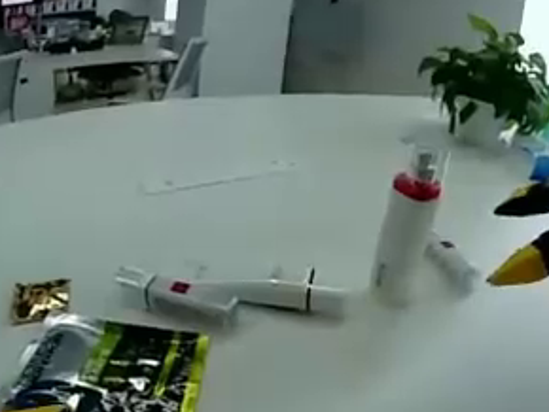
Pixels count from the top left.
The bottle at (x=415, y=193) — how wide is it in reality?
About 4.5 centimetres, judging by the image.
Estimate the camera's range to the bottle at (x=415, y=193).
34.5 centimetres or so.
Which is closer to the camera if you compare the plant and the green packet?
The green packet is closest.
